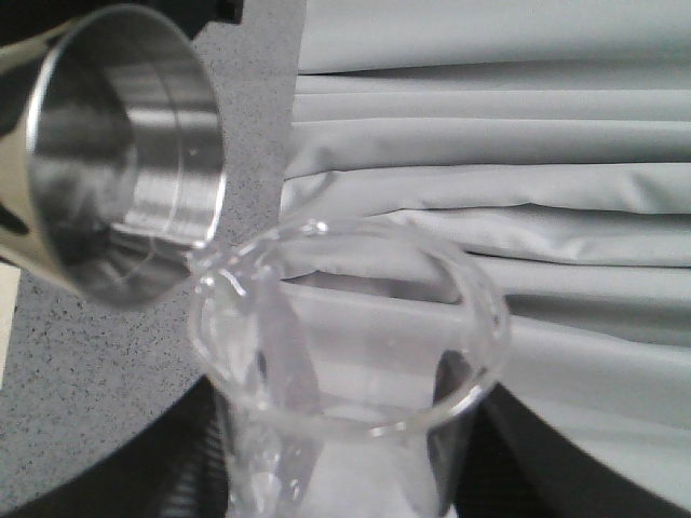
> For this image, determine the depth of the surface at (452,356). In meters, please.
0.116
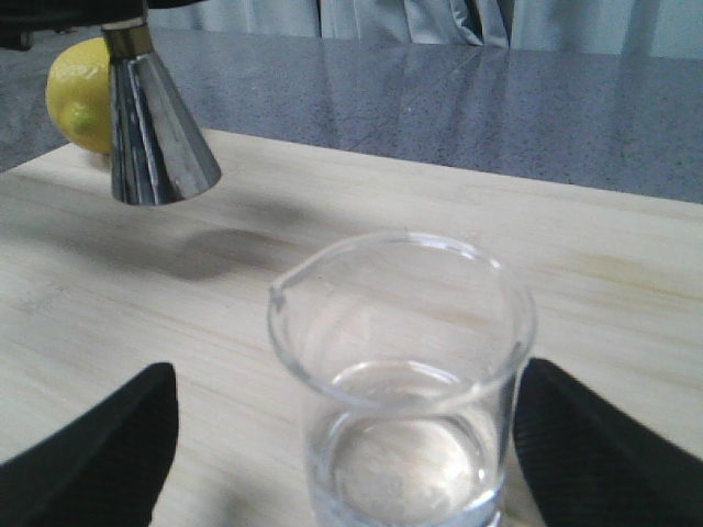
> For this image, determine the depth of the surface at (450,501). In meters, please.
0.128
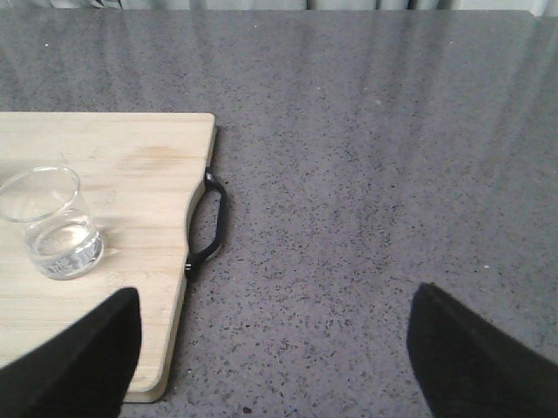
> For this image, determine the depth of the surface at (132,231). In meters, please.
0.318
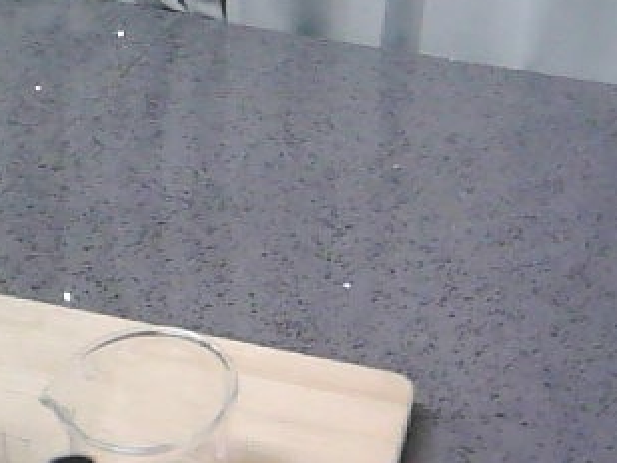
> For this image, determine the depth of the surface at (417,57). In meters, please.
0.648
